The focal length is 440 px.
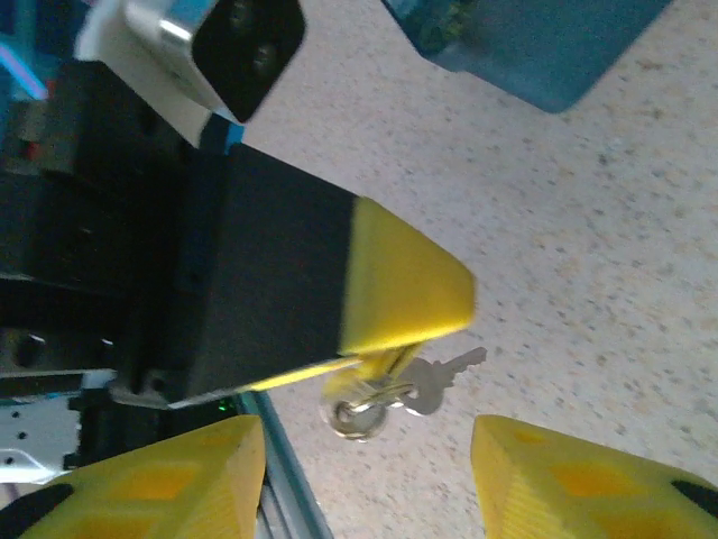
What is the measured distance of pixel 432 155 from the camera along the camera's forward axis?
254mm

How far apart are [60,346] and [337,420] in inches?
2.59

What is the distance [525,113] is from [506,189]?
0.04m

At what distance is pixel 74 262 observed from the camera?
0.280 feet

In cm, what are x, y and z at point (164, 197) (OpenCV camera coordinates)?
(-4.8, -1.9, 10.6)

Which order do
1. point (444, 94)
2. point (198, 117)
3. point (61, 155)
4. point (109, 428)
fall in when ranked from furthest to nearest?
point (109, 428) > point (444, 94) > point (198, 117) > point (61, 155)

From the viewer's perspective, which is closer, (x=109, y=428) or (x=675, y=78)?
(x=675, y=78)

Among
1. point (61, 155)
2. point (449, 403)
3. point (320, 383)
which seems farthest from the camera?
point (320, 383)

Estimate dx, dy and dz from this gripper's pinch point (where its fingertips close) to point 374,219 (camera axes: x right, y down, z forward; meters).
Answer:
(0.002, -0.046, 0.003)

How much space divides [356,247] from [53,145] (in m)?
0.06

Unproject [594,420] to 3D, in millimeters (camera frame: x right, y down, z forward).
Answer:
(88, 55, 164)

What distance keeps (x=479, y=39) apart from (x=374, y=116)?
0.570ft

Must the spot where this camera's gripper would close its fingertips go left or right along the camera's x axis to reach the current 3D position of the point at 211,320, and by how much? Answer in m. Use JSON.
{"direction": "left", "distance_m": 0.034}

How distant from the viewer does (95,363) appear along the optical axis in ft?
0.33

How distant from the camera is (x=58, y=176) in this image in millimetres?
82

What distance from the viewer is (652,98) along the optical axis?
15.8cm

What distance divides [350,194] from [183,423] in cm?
40.1

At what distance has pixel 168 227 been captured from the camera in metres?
0.11

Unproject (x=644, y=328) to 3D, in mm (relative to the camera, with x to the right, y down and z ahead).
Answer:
(100, 19, 153)

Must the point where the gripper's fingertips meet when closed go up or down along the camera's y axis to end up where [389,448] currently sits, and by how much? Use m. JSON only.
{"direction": "down", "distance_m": 0.069}

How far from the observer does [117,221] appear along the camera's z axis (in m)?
0.10

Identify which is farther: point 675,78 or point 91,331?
point 675,78

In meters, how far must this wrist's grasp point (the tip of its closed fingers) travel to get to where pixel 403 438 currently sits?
0.17

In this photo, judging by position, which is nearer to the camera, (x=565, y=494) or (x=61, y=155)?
(x=565, y=494)

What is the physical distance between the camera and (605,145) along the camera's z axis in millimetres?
171

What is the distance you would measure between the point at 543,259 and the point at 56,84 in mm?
175

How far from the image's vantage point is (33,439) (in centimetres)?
34.4
